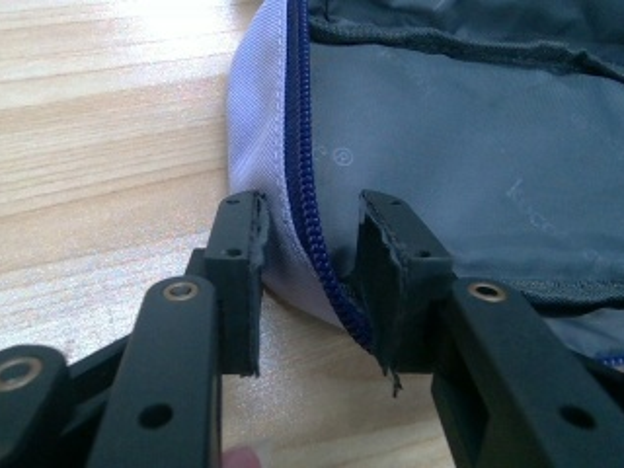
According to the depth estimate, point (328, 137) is 12.5 cm from the camera.
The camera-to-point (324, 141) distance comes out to 12.4 cm.
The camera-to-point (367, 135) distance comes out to 13.0 cm.
